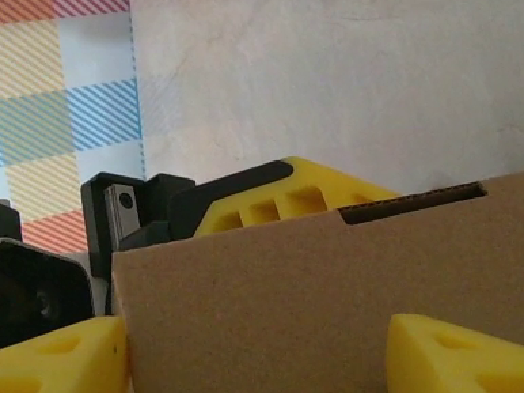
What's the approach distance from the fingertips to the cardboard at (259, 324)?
0.5cm

